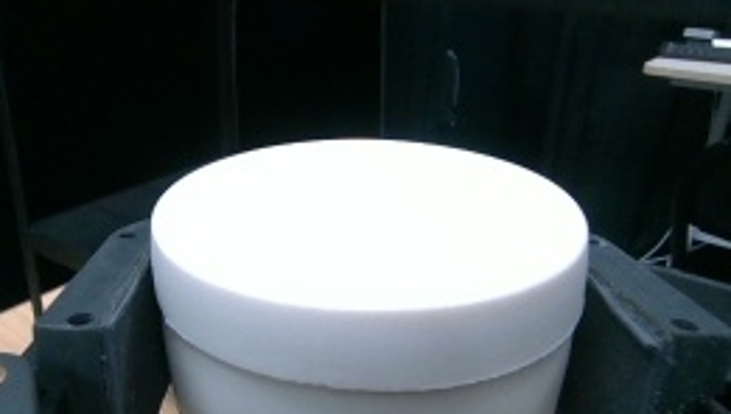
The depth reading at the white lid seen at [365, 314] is 0.2 ft.
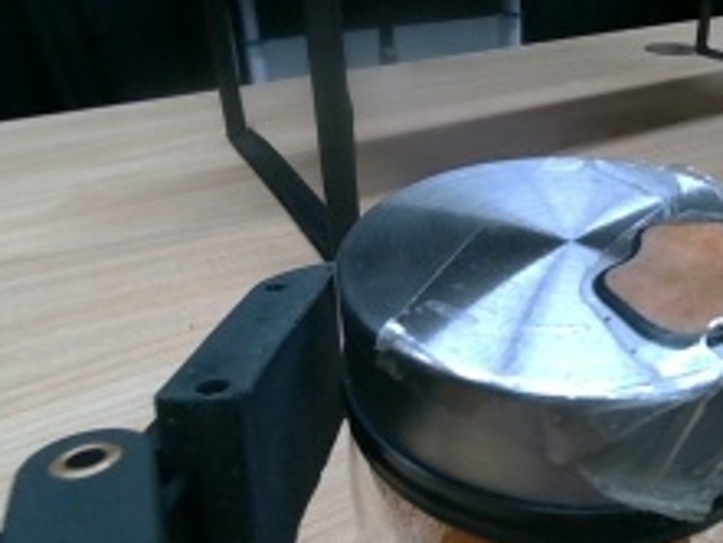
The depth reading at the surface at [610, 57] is 1.8 ft.
